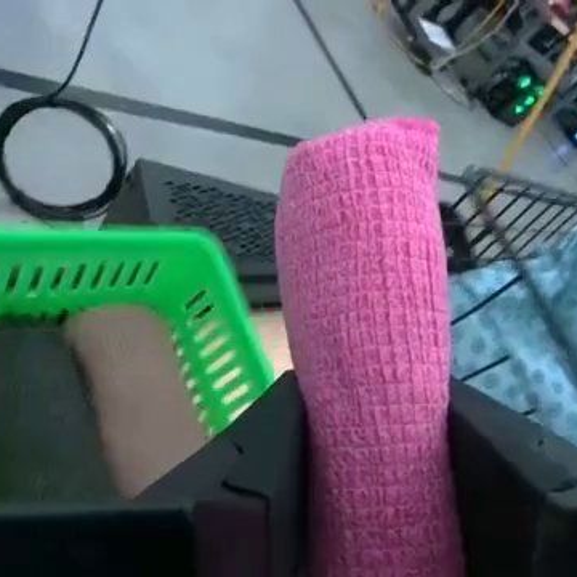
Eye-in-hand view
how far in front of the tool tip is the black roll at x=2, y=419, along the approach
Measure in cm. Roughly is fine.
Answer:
3
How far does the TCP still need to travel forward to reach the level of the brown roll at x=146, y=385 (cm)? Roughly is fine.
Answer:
7
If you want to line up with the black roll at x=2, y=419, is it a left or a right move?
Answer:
left
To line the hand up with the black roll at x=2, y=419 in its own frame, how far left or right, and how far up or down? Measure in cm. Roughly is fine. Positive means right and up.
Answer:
-10, -3
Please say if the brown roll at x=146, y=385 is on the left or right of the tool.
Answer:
left
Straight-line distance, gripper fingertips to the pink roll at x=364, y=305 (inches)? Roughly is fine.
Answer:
1
